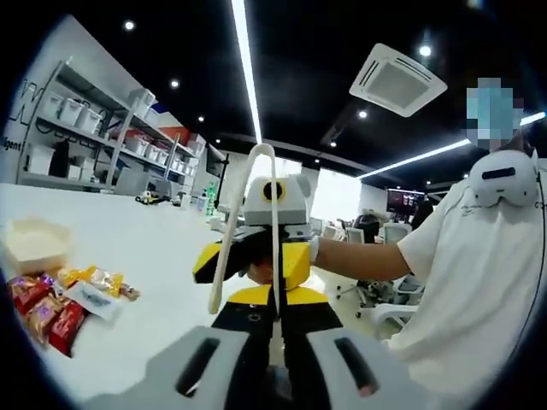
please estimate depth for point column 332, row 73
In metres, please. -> around 2.022 m
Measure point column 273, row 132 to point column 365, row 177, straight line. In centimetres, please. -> around 324.5 cm
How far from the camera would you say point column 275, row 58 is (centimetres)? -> around 194.8 cm
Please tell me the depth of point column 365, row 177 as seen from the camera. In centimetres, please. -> around 535.2 cm
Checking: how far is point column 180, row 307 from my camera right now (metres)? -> around 0.211 m
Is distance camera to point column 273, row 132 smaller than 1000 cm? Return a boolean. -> true
